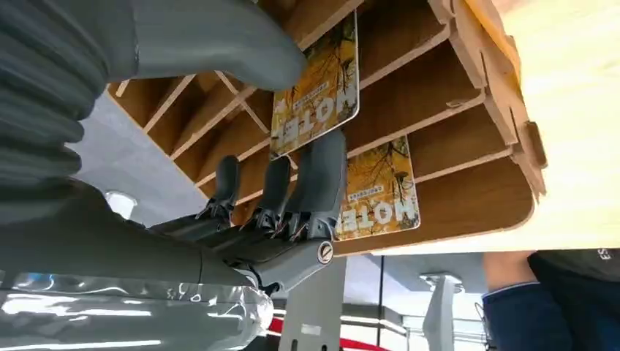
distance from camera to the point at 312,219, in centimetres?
It's 12.6 cm away.
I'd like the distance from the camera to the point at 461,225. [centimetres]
About 15.9 cm.
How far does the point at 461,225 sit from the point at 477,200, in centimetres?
Roughly 1.5 cm.
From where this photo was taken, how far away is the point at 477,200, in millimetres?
Close to 160 mm.
